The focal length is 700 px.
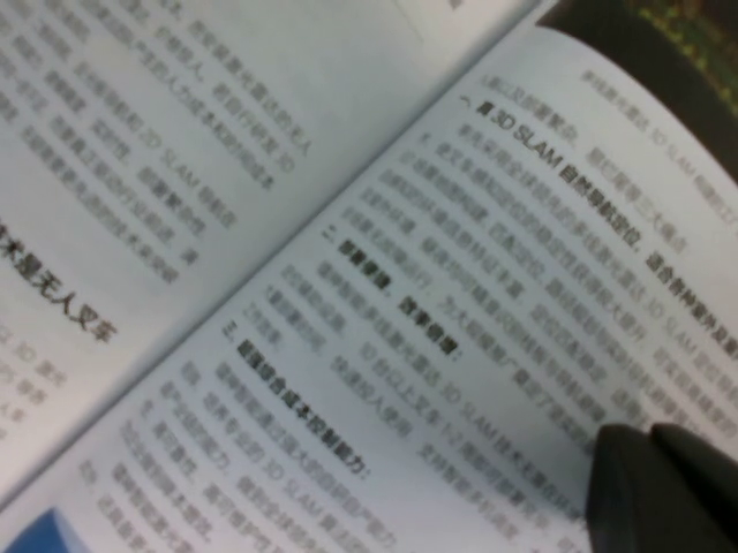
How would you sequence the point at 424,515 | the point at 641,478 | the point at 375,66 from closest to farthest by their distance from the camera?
the point at 641,478 → the point at 424,515 → the point at 375,66

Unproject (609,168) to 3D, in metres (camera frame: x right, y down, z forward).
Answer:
(0.046, -0.023, 0.134)

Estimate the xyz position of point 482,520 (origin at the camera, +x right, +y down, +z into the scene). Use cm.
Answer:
(2.0, 4.0, 12.3)

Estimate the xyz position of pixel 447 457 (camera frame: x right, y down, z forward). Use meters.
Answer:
(0.014, 0.029, 0.123)

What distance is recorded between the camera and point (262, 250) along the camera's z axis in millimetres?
143

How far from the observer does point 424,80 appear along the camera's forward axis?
0.15 meters

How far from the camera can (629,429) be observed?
4.39 inches

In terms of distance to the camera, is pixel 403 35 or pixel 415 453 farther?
pixel 403 35

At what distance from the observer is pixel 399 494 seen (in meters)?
0.12

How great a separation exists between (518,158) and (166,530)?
0.313 feet

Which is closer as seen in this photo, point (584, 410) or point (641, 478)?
point (641, 478)

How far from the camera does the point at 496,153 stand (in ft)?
0.45

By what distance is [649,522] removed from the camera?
0.09m

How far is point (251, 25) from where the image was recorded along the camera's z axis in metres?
0.14

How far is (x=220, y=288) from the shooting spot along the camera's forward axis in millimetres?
142

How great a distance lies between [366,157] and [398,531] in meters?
0.08

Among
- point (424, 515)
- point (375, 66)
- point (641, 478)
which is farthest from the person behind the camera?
point (375, 66)

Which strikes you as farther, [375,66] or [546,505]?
[375,66]

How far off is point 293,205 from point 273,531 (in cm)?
6.3

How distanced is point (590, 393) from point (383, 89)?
7.6 cm

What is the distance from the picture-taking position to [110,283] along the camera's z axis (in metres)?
0.14
